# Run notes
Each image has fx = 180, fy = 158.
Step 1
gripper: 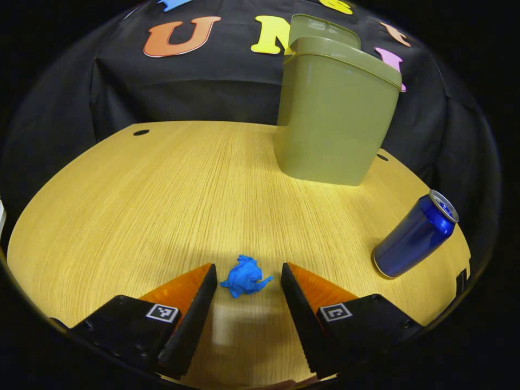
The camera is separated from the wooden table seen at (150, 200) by 7.5 in.
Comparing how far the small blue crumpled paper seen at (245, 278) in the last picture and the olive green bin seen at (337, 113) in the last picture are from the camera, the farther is the olive green bin.
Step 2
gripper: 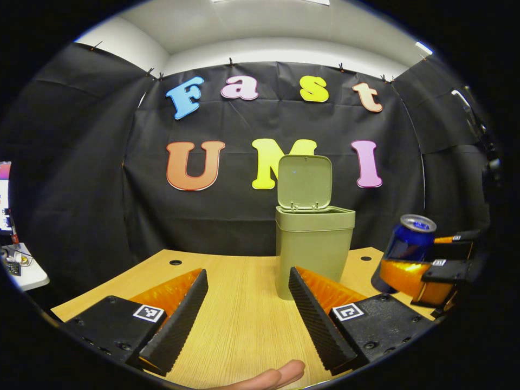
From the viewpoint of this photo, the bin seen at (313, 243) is 13.6 in away.
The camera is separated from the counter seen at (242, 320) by 11.2 in.
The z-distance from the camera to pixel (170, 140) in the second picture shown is 29.9 in.
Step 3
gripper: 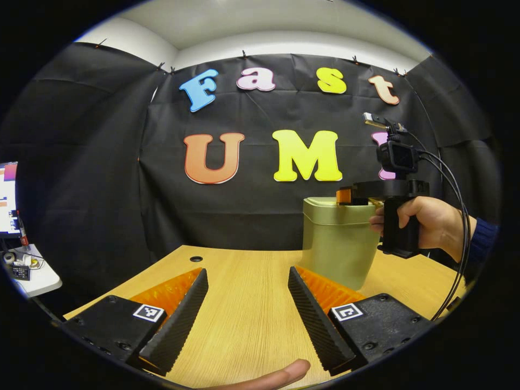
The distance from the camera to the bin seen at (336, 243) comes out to 13.1 in.
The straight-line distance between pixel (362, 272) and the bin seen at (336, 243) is 5.2 in.
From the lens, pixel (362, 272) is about 13.1 in away.
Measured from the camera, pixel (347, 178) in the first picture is 11.0 in away.
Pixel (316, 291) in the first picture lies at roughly 3.7 in from the camera.
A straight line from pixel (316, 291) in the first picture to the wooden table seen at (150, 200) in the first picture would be 8.4 in long.
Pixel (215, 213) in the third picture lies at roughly 29.7 in from the camera.
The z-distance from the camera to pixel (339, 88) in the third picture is 30.0 in.
